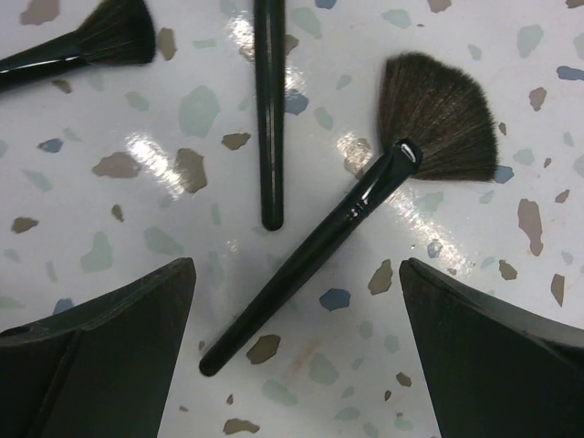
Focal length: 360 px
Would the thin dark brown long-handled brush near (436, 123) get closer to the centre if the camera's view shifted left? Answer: No
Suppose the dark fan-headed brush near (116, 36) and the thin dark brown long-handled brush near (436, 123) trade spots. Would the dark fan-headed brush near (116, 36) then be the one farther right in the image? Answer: Yes
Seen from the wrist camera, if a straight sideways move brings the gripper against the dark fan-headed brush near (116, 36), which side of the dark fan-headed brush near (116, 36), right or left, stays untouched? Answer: Left
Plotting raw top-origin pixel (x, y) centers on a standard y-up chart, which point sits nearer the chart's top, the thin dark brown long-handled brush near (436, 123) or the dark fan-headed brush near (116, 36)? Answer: The thin dark brown long-handled brush
